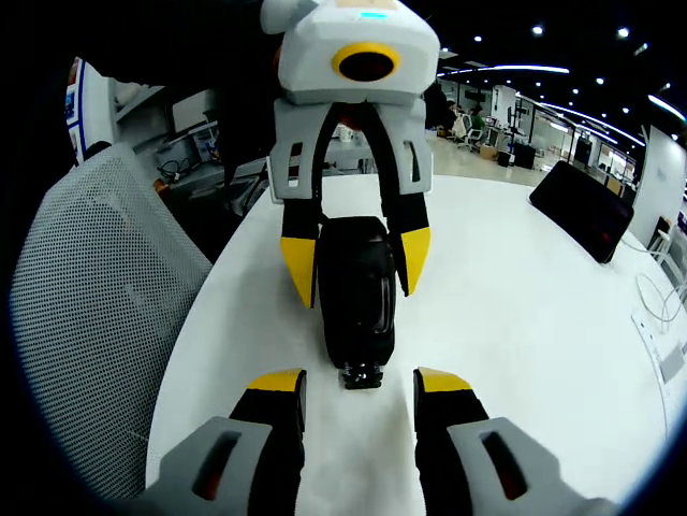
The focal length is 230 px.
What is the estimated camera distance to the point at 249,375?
14.2 cm

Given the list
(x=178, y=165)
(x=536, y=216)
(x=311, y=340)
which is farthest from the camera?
(x=178, y=165)

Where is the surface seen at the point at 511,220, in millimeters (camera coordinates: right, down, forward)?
(264, -72, 309)

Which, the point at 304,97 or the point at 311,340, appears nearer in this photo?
the point at 304,97

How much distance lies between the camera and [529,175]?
2952 millimetres

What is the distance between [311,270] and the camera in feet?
0.434

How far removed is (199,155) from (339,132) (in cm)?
83.2

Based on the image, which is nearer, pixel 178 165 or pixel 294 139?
pixel 294 139

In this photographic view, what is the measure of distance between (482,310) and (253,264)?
24.2 centimetres

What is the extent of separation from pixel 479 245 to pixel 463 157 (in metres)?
3.955

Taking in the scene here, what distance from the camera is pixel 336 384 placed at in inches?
5.51

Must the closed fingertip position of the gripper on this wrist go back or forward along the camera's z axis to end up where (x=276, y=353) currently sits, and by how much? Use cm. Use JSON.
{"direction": "forward", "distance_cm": 3.4}

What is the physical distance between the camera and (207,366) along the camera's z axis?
14.5 cm

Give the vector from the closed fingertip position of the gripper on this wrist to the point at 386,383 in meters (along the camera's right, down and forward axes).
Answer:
(0.019, 0.019, 0.014)

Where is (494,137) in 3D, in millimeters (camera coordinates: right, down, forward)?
(2770, -2492, 3319)

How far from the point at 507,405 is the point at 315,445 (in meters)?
0.134

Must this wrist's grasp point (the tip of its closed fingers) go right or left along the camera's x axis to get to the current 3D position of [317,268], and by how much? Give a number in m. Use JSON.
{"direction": "left", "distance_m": 0.026}

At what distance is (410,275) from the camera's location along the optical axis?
0.475ft

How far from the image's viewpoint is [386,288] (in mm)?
119

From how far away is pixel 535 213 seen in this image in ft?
1.107

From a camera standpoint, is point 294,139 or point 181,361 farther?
point 181,361

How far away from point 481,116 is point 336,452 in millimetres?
5399

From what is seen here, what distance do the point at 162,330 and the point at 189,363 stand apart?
6.6cm

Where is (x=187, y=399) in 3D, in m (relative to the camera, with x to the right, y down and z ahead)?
(-0.129, 0.105, 0.119)

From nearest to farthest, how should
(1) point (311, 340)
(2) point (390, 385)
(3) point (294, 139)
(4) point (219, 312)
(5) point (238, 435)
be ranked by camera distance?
(5) point (238, 435), (3) point (294, 139), (2) point (390, 385), (1) point (311, 340), (4) point (219, 312)

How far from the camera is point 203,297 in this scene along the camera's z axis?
0.203m

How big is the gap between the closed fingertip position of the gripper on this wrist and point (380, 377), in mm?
19
